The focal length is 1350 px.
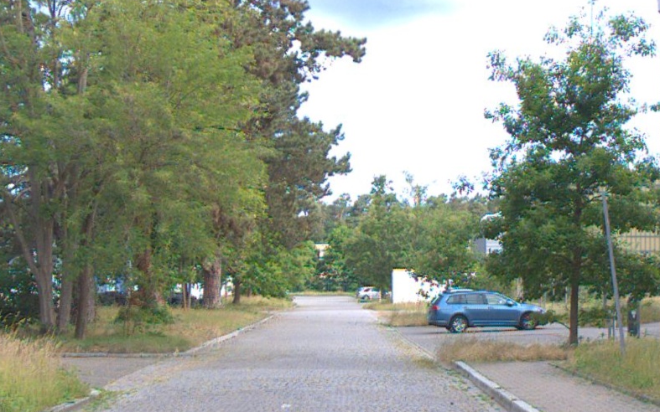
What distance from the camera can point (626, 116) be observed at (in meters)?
29.6

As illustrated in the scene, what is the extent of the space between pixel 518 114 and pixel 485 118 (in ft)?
2.79

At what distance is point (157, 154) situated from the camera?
32818mm

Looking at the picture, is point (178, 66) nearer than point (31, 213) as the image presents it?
Yes

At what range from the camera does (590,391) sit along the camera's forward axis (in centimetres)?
1897

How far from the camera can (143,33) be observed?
3057 cm

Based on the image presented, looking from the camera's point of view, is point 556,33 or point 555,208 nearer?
point 555,208

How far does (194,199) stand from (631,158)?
11.1 metres

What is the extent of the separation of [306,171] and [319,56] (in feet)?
65.7

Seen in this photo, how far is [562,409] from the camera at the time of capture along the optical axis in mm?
16668

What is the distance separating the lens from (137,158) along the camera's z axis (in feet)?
107

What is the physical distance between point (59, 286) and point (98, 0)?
8.18 metres

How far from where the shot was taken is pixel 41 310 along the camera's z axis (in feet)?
115

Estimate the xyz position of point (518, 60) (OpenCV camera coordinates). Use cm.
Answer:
(437, -321, 3141)

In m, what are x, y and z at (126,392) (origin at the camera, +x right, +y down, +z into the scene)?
(-3.28, 2.88, 21.89)

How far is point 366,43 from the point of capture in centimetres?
4687

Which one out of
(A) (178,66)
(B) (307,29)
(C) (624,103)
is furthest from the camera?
(B) (307,29)

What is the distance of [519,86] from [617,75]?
2.23 m

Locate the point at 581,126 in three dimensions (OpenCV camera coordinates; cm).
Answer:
(541, -163, 2904)

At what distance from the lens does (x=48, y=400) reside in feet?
59.1

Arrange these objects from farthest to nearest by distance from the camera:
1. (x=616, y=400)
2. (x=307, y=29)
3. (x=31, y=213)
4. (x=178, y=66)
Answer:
(x=307, y=29) > (x=31, y=213) > (x=178, y=66) > (x=616, y=400)

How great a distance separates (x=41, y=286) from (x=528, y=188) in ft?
44.2

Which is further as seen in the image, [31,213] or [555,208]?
[31,213]
